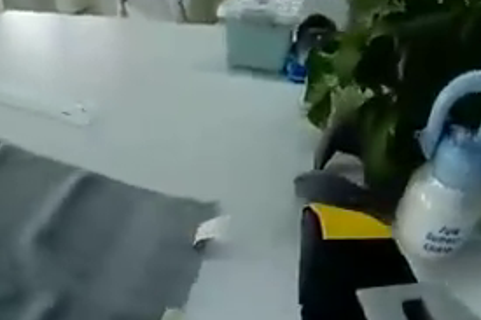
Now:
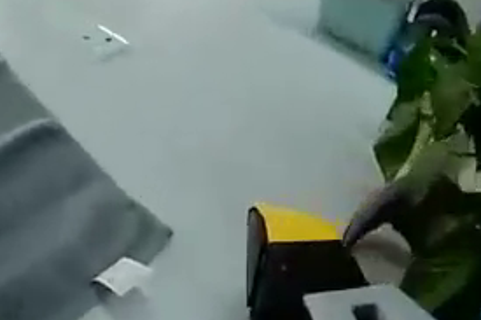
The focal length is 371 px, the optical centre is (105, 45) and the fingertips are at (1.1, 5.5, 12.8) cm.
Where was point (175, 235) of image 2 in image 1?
[220, 200]
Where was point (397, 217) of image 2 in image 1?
[344, 144]
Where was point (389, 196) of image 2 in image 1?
[331, 133]
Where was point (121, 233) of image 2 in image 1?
[189, 216]
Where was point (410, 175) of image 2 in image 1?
[339, 115]
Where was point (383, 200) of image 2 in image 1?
[329, 136]
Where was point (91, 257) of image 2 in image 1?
[183, 232]
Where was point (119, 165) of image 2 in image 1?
[155, 182]
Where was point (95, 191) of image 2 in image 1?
[153, 201]
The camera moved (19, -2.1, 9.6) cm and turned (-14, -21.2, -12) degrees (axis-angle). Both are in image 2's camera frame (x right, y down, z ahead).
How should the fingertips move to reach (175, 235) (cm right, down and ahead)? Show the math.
Match in image 1: (220, 200)
Lens distortion: large, but it mostly cancels out here
Without the rotation = (220, 200) rotated by (14, 21.2, 12) degrees = (347, 157)
Shift in x = 347 - 175 = 172 px
Pixels from centre = 347 - 105 = 242 px
Depth = (focal length * move right - pixels from centre * move ahead) / shift = (371 * 19 - 242 * 9.6) / 172 = (7049 - 2323.2) / 172 = 4725.8 / 172 = 27.5 cm
Right of the camera: about 5.7 cm
Down from the camera: about 15.7 cm
From the fingertips = (right, down, depth) - fingertips = (5.7, 15.7, 27.5) - (1.1, 5.5, 12.8) = (4.6, 10.2, 14.7) cm
Between the fingers? no
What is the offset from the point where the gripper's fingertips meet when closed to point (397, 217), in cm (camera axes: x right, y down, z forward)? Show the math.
Match in image 1: (344, 144)
Lens distortion: too large to triangulate
Depth by eye: about 20.9 cm
Right of the camera: about 24.1 cm
Down from the camera: about 14.2 cm
From the fingertips = (right, down, depth) - fingertips = (24.1, 14.2, 20.9) - (1.1, 5.5, 12.8) = (23.0, 8.7, 8.1) cm
Between the fingers? no
